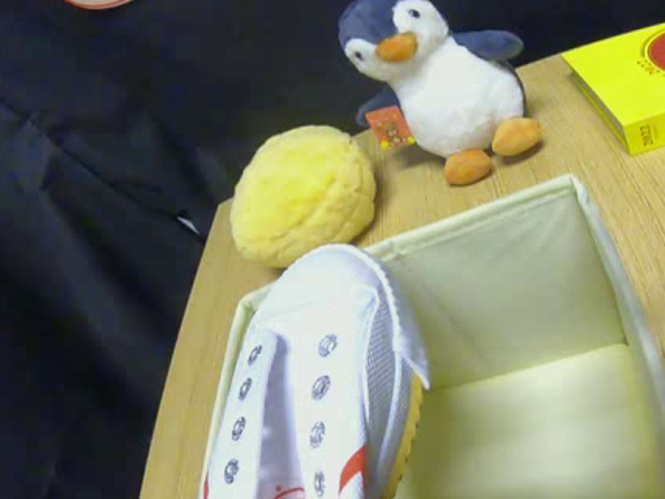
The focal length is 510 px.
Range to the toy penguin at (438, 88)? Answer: The camera is 44.1cm from the toy penguin at (438, 88).
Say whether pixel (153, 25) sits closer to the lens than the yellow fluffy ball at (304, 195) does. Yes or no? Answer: no
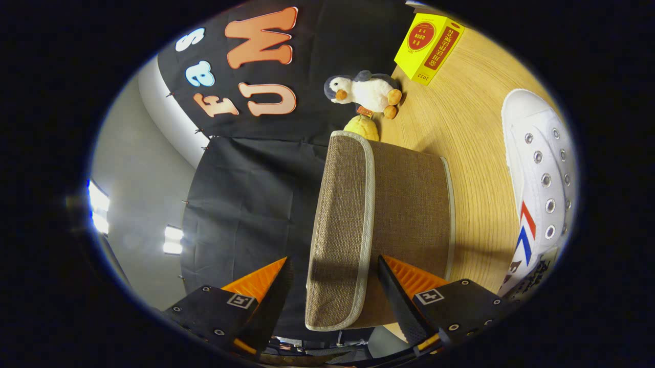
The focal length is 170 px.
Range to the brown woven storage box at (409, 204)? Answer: The camera is 16.3cm from the brown woven storage box at (409, 204).
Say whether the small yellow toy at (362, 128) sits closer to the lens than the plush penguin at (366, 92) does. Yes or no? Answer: no
